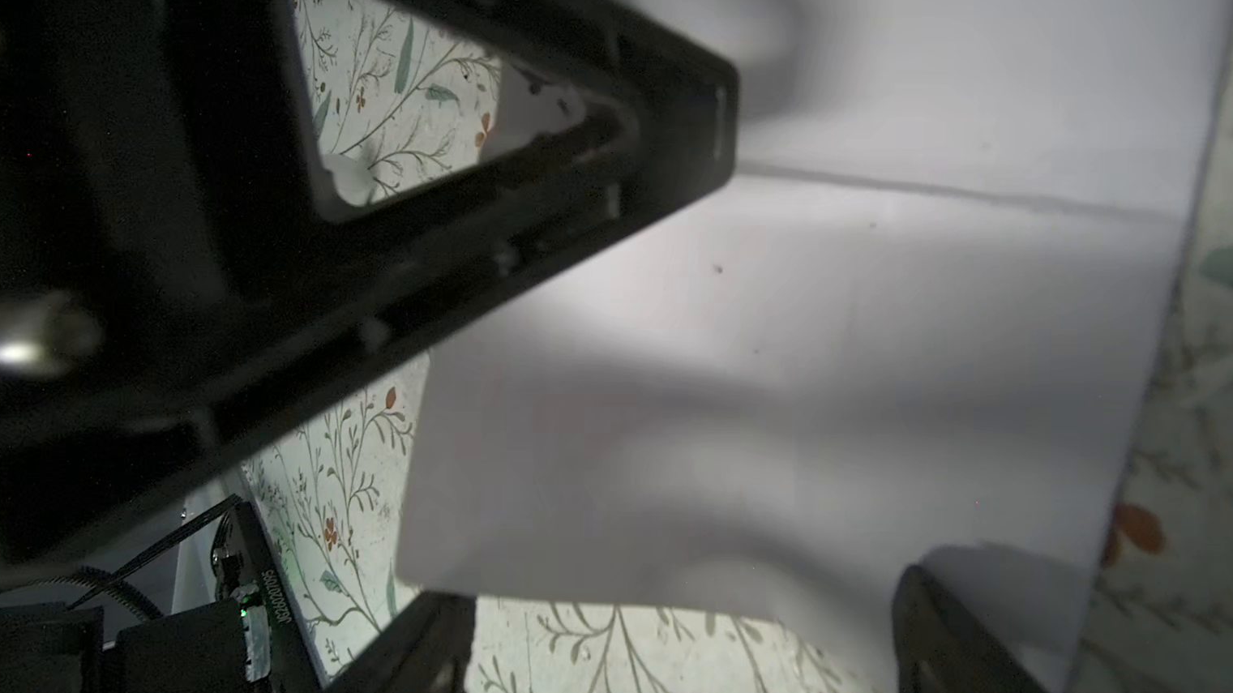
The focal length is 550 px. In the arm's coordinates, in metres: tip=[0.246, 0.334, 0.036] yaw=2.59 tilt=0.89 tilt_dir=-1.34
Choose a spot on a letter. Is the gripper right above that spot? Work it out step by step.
Letter: at (905, 315)
Spot straight below the gripper: (763, 552)
Offset right in the image ≈ 0.032 m
Offset up in the image ≈ 0.045 m
Image right, in the arm's axes = (cos(yaw), sin(yaw)) = (cos(2.59), sin(2.59)) = (-0.852, 0.524)
Image up, in the arm's axes = (-sin(yaw), cos(yaw)) = (-0.524, -0.852)
Move = offset right × image right + offset up × image up = 0.032 × (-0.852, 0.524) + 0.045 × (-0.524, -0.852) = (-0.051, -0.022) m
Goal = tip + move = (0.246, 0.334) + (-0.051, -0.022) = (0.195, 0.312) m
Length of the move = √((-0.051)² + (-0.022)²) = 0.056 m
Lined up (within 0.02 m)? 0.056 ≥ 0.02, so no
